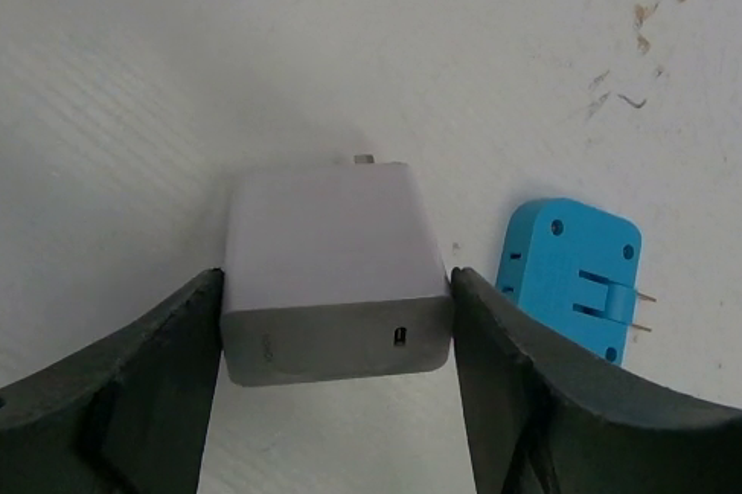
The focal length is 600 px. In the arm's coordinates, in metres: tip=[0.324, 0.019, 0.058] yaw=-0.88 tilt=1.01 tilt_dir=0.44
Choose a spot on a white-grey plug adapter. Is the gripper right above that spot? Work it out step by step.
White-grey plug adapter: at (335, 295)
Going straight down, the gripper lands at: (341, 282)
Offset right in the picture ≈ -0.006 m
Offset up in the picture ≈ -0.001 m
Picture right, in the arm's axes = (cos(yaw), sin(yaw)) = (cos(-0.88), sin(-0.88)) = (0.637, -0.771)
Picture up, in the arm's axes = (-sin(yaw), cos(yaw)) = (0.771, 0.637)
Move = offset right × picture right + offset up × picture up = -0.006 × (0.637, -0.771) + (-0.001) × (0.771, 0.637) = (-0.005, 0.004) m
New position = tip + move = (0.324, 0.019) + (-0.005, 0.004) = (0.319, 0.023) m
Length of the move = √((-0.005)² + 0.004²) = 0.006 m
Lined up (within 0.02 m)? 0.006 < 0.02, so yes
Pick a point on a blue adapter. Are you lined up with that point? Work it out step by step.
Blue adapter: at (569, 267)
Going straight down, the gripper lands at: (341, 282)
Offset right in the picture ≈ 0.098 m
Offset up in the picture ≈ 0.003 m
Picture right, in the arm's axes = (cos(yaw), sin(yaw)) = (cos(-0.88), sin(-0.88)) = (0.637, -0.771)
Picture up, in the arm's axes = (-sin(yaw), cos(yaw)) = (0.771, 0.637)
Move = offset right × picture right + offset up × picture up = 0.098 × (0.637, -0.771) + 0.003 × (0.771, 0.637) = (0.065, -0.074) m
New position = tip + move = (0.324, 0.019) + (0.065, -0.074) = (0.389, -0.055) m
Length of the move = √(0.065² + (-0.074)²) = 0.098 m
Lined up (within 0.02 m)? 0.098 ≥ 0.02, so no
